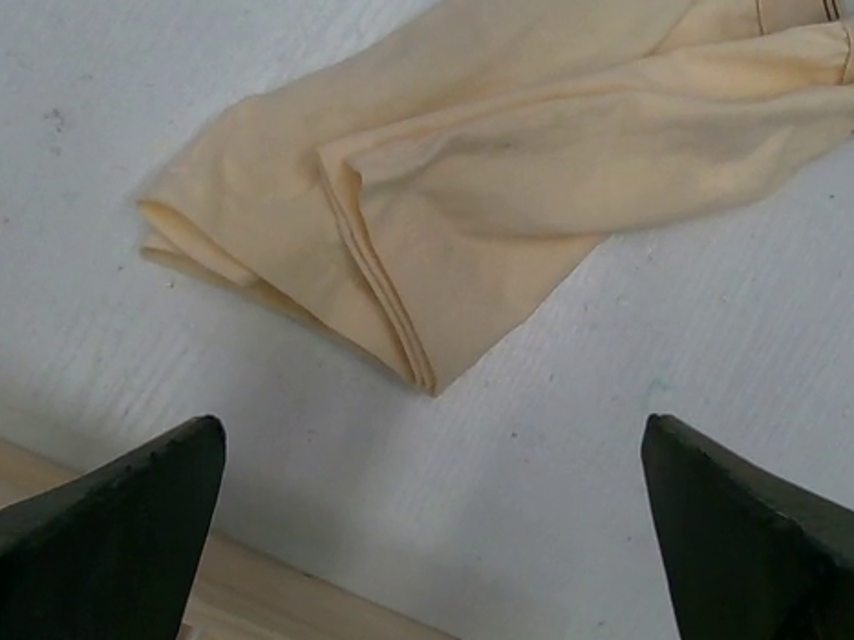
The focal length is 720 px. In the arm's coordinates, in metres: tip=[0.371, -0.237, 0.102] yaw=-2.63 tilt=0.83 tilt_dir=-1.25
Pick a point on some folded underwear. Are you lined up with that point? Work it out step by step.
Folded underwear: pixel (536, 176)
Spot straight below the gripper: (390, 376)
Offset right in the image ≈ 0.047 m
Offset up in the image ≈ 0.067 m
Image right, in the arm's axes = (cos(yaw), sin(yaw)) = (cos(-2.63), sin(-2.63)) = (-0.872, -0.490)
Image up, in the arm's axes = (-sin(yaw), cos(yaw)) = (0.490, -0.872)
Move = offset right × image right + offset up × image up = 0.047 × (-0.872, -0.490) + 0.067 × (0.490, -0.872) = (-0.008, -0.081) m
Goal = tip + move = (0.371, -0.237) + (-0.008, -0.081) = (0.363, -0.318) m
Length of the move = √((-0.008)² + (-0.081)²) = 0.081 m
Lined up (within 0.02 m)? 0.081 ≥ 0.02, so no
